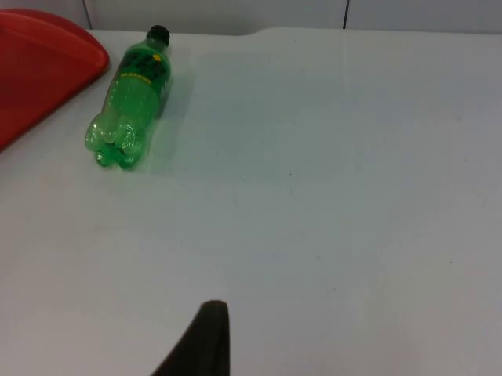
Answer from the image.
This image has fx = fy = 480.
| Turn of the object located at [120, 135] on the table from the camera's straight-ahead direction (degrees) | 12 |
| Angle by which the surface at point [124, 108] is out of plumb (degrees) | 76 |
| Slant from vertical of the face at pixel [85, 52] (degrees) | 32 |
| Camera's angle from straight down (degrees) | 42 |
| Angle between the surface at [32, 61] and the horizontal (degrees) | 1 |
